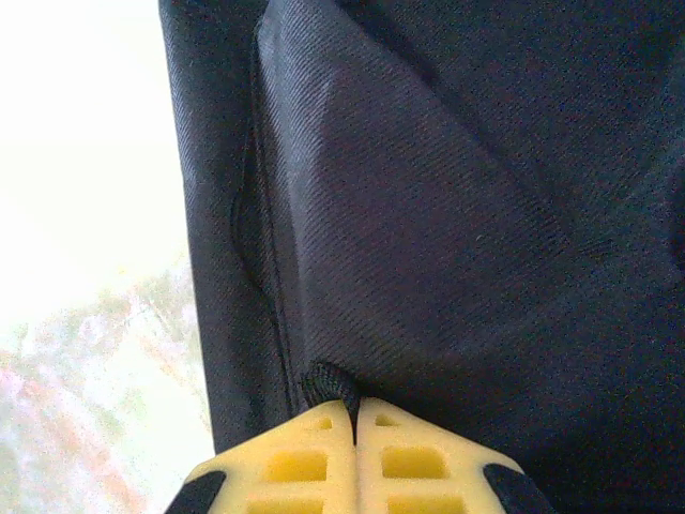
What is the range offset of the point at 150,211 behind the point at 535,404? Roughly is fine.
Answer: 89 mm
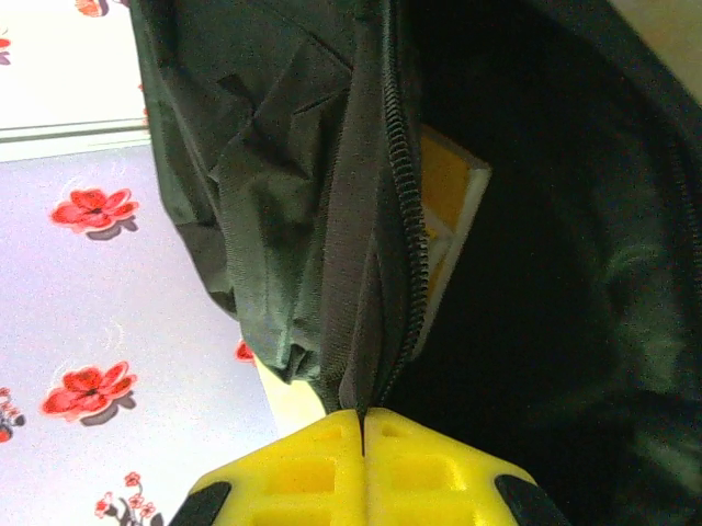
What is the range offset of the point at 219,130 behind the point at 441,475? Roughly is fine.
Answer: 200 mm
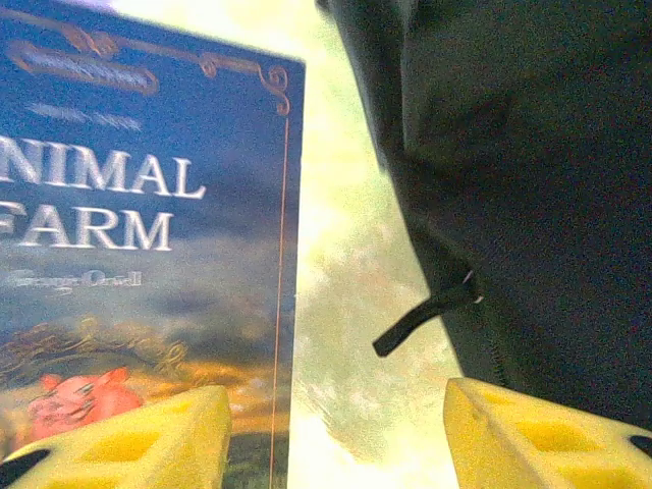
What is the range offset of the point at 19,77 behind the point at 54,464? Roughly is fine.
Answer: 57 mm
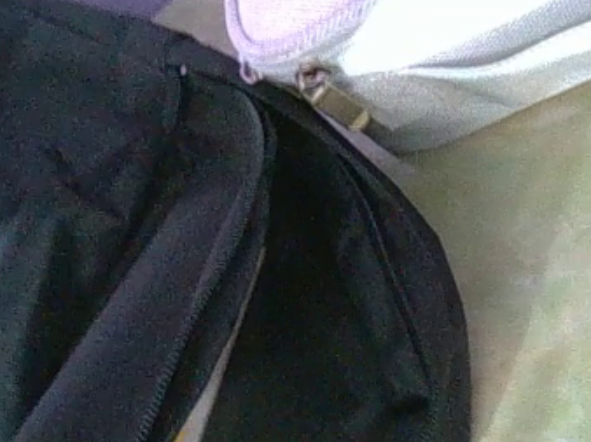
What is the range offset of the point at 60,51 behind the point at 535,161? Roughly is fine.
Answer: 120 mm
